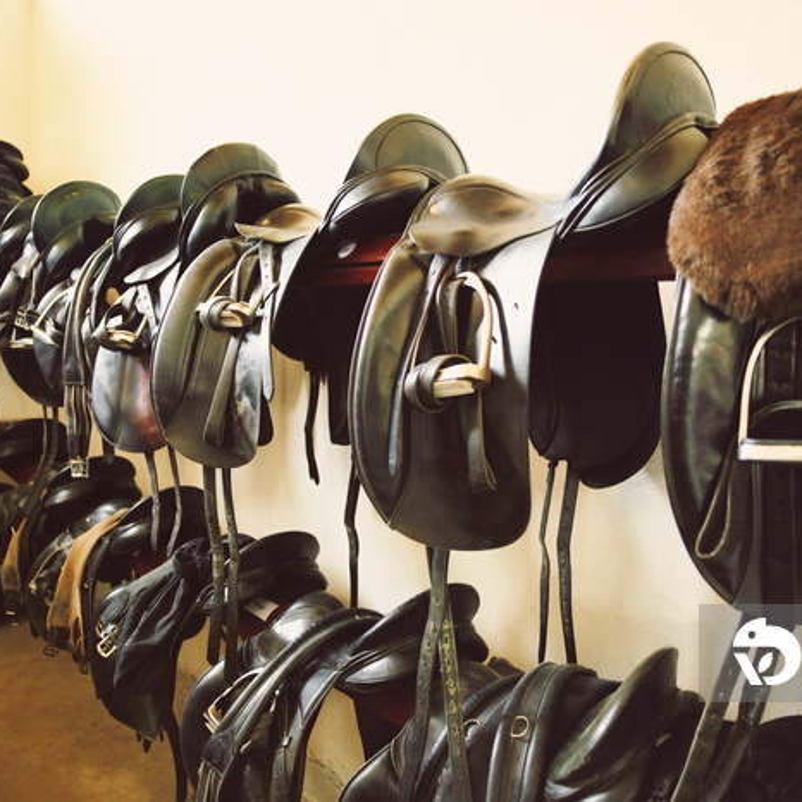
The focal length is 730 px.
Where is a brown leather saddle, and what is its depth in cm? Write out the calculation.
Pixel: (219, 339)
Endpoints: (209, 660), (234, 143)
Apparent size = sqrt((234 - 209)^2 + (660 - 143)^2) = 518 px
Actual size ≈ 95.6 cm
Depth = focal length * actual size / apparent size = 730 * 95.6 / 518 = 134.7 cm
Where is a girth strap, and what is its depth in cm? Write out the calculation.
Pixel: (222, 573)
Endpoints: (215, 468), (228, 680)
Apparent size = sqrt((228 - 215)^2 + (680 - 468)^2) = 212 px
Actual size ≈ 42.0 cm
Depth = focal length * actual size / apparent size = 730 * 42.0 / 212 = 144.6 cm
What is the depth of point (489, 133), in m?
1.52
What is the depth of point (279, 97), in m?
2.02
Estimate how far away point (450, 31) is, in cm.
156.6
